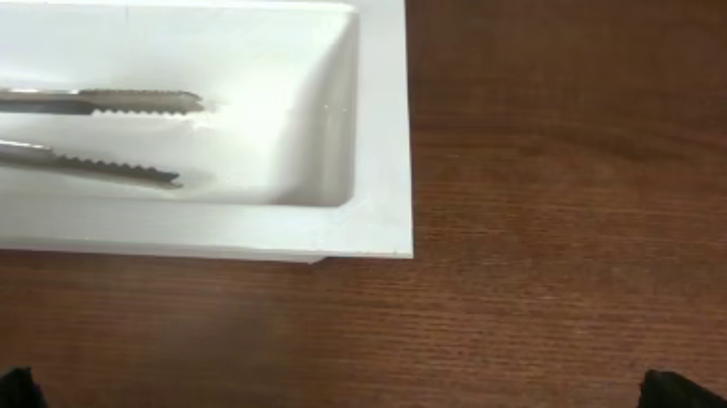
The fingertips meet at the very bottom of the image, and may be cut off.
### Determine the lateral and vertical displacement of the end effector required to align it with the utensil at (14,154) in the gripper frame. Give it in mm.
127 left, 24 down

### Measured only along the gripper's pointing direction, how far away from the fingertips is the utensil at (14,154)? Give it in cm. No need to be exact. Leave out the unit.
15

